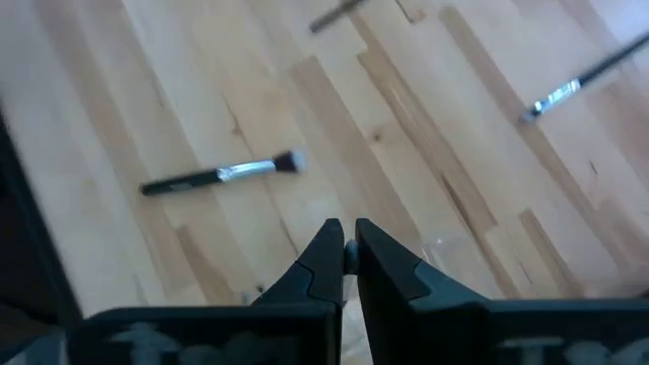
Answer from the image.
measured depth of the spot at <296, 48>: 0.30 m
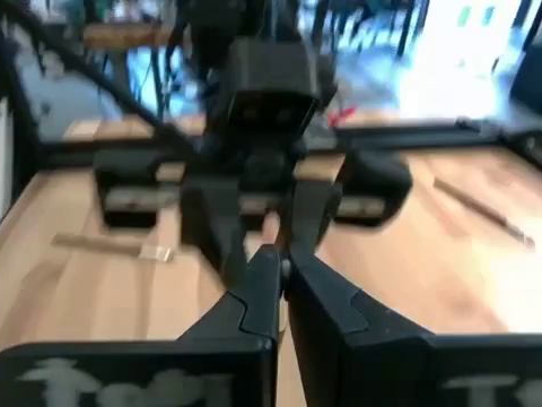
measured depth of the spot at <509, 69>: 3.58 m
